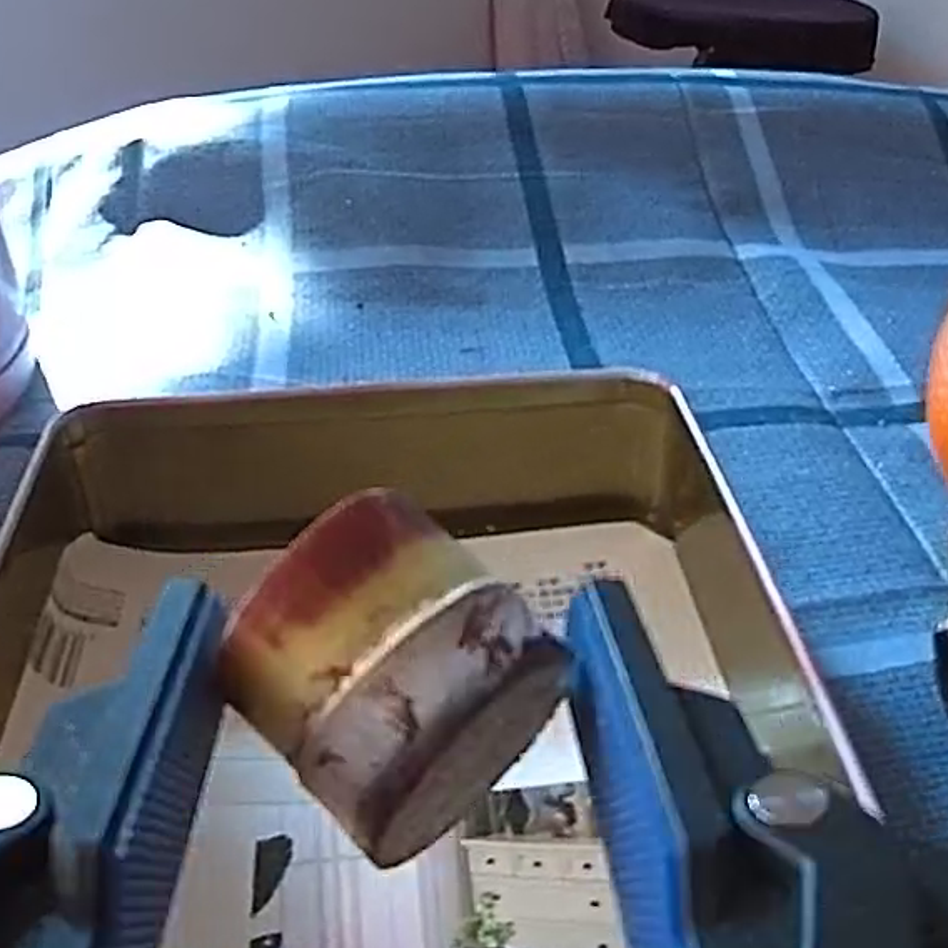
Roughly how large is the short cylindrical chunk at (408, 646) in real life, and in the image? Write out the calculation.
Actual size ~ 3.0 cm
Edge pixels: (288, 767), (483, 572)
Size in pixels = sqrt((483 - 288)**2 + (767 - 572)**2) = 276 px
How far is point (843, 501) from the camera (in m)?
0.26
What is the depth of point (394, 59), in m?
2.07
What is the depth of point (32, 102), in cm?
123.8
